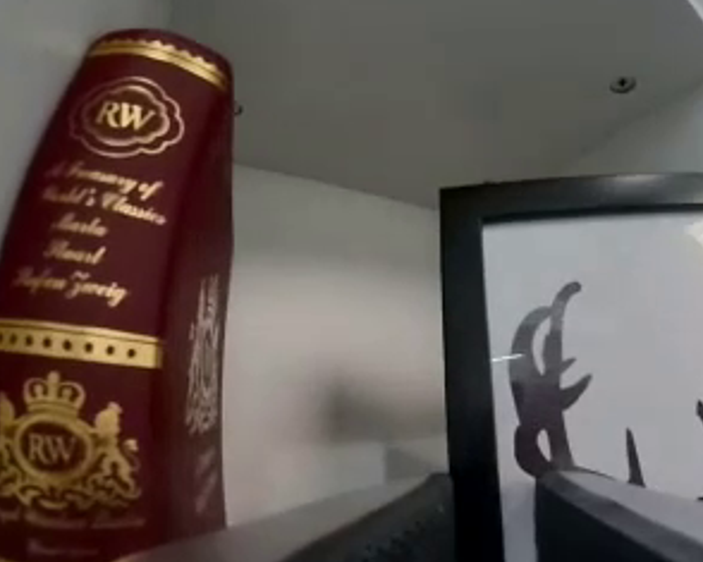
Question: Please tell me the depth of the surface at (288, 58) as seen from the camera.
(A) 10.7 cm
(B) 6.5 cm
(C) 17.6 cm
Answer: C

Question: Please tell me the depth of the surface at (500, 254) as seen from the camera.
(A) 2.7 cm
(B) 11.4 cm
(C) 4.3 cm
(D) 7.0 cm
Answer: B

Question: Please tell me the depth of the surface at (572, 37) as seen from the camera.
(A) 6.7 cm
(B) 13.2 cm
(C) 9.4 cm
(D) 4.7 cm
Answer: B

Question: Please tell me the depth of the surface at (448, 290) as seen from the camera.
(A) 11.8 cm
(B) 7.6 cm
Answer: A

